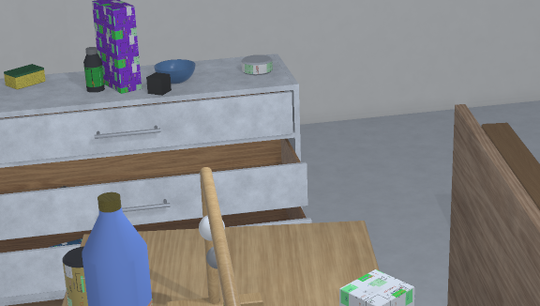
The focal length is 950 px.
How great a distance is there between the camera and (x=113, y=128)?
2437 mm

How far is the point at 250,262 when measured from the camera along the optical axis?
1.73 meters

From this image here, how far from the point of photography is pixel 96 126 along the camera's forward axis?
2.43 metres

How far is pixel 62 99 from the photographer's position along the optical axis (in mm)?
2452

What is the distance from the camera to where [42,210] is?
230.6 cm

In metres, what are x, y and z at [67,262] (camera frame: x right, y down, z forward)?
(-0.319, 0.171, 1.492)

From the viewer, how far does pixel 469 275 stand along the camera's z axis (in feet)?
5.73

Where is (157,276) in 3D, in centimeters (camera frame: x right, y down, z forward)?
(-20.0, 21.9, 168.9)

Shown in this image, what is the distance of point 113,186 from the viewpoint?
231.7 centimetres

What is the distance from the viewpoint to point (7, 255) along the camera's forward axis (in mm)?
2285

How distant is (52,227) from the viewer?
2327 mm
